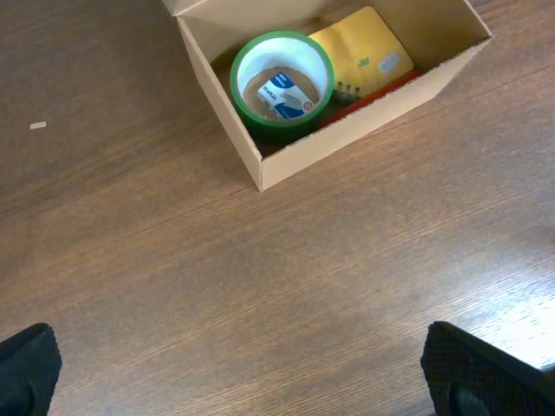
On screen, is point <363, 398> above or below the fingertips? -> below
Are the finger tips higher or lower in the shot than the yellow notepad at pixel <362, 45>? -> lower
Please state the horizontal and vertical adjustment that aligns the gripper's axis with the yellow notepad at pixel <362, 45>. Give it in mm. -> 113mm to the right, 55mm up
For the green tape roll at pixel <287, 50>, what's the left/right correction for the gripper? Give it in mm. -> 39mm to the right
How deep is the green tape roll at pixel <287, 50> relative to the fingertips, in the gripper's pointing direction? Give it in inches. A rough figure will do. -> 12in
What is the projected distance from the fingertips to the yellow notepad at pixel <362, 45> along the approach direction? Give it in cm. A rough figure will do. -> 32cm
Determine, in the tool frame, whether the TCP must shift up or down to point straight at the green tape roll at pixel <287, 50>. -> up
